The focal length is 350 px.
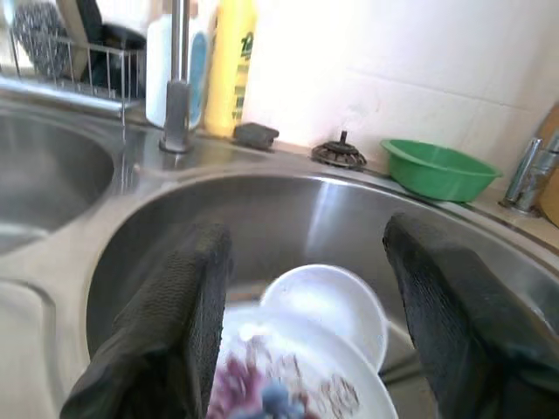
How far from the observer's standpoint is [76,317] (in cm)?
17.5

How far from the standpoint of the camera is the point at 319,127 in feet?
1.701

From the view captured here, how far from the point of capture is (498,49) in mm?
467

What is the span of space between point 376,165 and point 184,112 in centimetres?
28.1

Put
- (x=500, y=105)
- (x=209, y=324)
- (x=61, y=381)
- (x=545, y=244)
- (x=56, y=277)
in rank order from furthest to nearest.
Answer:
(x=500, y=105)
(x=545, y=244)
(x=56, y=277)
(x=61, y=381)
(x=209, y=324)

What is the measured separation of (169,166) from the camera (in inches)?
14.83

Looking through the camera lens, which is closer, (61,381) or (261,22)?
(61,381)

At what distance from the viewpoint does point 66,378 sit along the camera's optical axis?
0.477ft

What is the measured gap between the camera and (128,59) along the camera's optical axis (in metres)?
0.432

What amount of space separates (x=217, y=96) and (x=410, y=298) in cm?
42.1

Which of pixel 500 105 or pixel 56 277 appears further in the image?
pixel 500 105

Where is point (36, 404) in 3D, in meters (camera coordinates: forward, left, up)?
(0.133, 0.092, -0.075)

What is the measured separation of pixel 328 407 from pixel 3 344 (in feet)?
0.637

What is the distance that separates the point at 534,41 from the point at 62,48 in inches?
23.31

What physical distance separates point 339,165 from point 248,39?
0.194 meters

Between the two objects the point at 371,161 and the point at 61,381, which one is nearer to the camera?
the point at 61,381

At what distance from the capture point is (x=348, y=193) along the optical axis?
428mm

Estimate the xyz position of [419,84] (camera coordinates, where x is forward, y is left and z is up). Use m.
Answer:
(0.491, -0.194, 0.169)

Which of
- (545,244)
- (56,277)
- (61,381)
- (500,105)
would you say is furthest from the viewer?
(500,105)

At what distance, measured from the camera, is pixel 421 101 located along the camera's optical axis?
500mm

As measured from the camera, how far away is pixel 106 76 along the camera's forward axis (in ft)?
1.428

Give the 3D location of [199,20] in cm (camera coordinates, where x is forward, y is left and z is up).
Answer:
(41.7, 9.6, 21.9)

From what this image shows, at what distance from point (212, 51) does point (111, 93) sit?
0.448ft
